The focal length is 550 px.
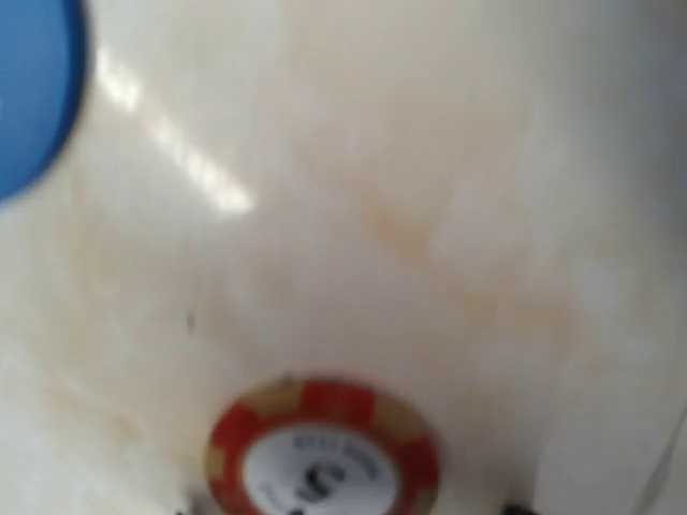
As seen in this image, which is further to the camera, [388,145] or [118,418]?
[118,418]

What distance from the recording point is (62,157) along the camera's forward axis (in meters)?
0.071

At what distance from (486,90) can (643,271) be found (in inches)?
1.33

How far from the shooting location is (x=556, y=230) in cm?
6.9

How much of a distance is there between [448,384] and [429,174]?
0.106ft

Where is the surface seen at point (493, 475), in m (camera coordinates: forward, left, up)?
(0.087, -0.026, -0.037)

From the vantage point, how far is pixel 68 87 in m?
0.065

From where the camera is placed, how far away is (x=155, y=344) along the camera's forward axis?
0.269ft

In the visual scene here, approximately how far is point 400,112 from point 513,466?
0.060 m

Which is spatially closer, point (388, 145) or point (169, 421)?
point (388, 145)

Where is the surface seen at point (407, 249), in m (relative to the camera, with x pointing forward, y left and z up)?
(0.072, -0.009, 0.001)

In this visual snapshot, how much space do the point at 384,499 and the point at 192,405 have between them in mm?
37

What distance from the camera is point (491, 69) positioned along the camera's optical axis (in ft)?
0.204

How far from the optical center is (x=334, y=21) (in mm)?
62

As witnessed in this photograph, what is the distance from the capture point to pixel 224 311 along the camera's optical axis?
7.8cm

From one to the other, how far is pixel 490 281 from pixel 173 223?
44 mm

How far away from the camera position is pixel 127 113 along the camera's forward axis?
2.68 inches

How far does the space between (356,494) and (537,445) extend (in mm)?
32

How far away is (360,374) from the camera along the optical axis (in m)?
0.081

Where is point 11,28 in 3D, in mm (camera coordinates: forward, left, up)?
(62, 43, 30)
